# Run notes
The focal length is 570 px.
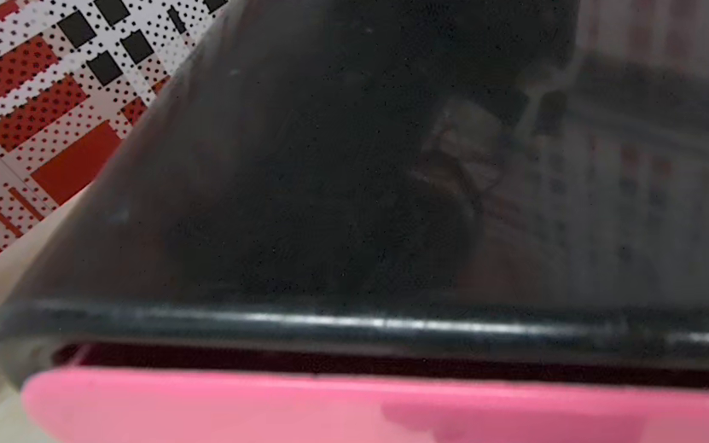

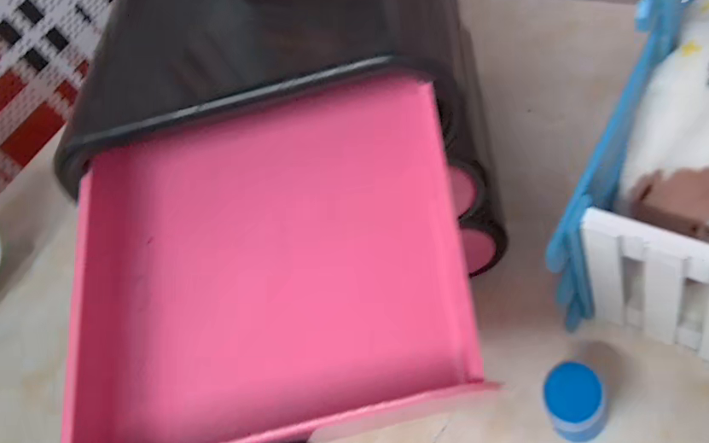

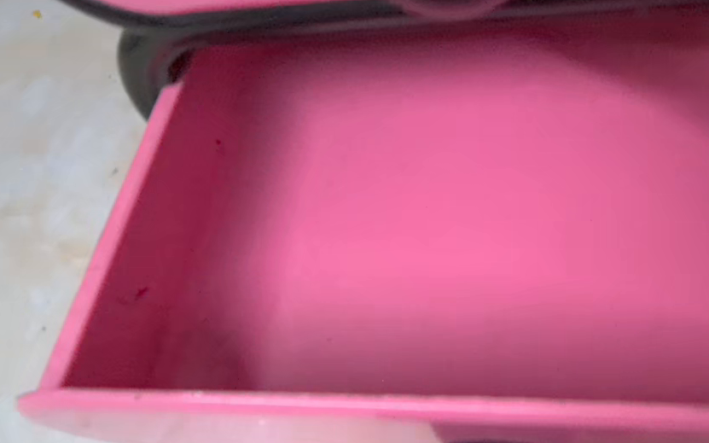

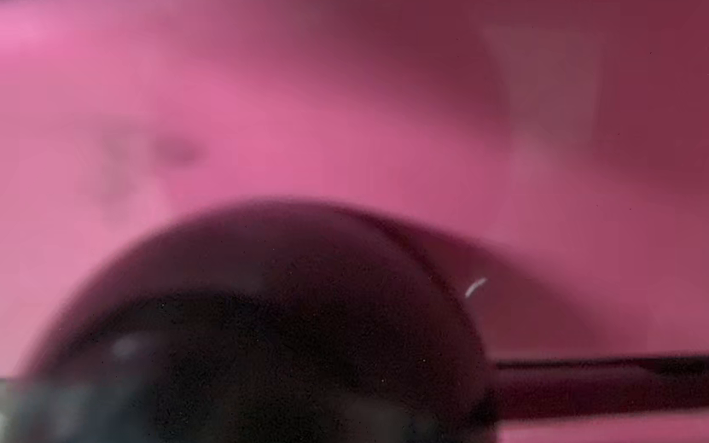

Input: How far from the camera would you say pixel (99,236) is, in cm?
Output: 5.8 cm.
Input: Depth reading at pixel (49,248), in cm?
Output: 6.1 cm.
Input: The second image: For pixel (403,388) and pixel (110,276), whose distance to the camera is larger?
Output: Pixel (110,276).
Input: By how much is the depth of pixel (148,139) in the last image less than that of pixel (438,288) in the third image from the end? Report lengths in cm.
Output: 20.7 cm.
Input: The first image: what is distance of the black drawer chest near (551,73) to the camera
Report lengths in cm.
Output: 10.4 cm.
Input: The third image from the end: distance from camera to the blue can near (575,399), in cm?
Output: 28.3 cm.
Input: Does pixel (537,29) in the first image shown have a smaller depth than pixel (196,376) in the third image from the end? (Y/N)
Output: Y.
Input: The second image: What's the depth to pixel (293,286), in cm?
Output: 28.5 cm.
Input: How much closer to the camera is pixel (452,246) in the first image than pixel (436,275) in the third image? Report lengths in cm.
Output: 4.8 cm.
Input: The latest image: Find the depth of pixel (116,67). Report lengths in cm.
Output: 4.7 cm.
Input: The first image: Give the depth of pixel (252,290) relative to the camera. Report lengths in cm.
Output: 9.2 cm.
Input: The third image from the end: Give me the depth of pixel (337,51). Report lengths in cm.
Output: 25.9 cm.
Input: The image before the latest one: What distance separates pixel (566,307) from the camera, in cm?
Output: 11.8 cm.
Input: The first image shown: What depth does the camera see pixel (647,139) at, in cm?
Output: 8.6 cm.
